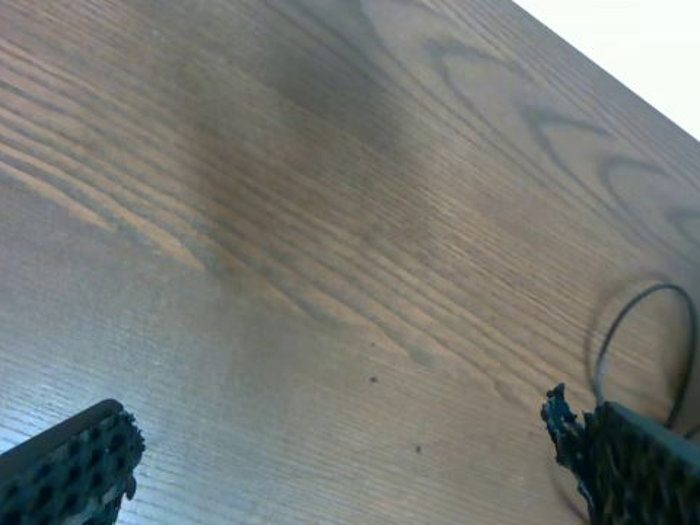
> what's the real distance the point at (x=585, y=390) to the point at (x=145, y=374)
A: 14 inches
B: 8 inches
C: 4 inches
D: 3 inches
A
> Need depth of the point at (x=646, y=403) from the camera.
A: 17 inches
B: 35 inches
A
> How far away from the viewer does the point at (x=82, y=38) sit?
A: 7 inches
B: 12 inches
B
> Which object lies further away from the lens, the point at (x=145, y=374) or the point at (x=585, y=390)?
A: the point at (x=585, y=390)
B: the point at (x=145, y=374)
A
> Tell me how far into the scene the point at (x=295, y=290) sits, measured from the camera.
A: 24 inches
B: 13 inches
B
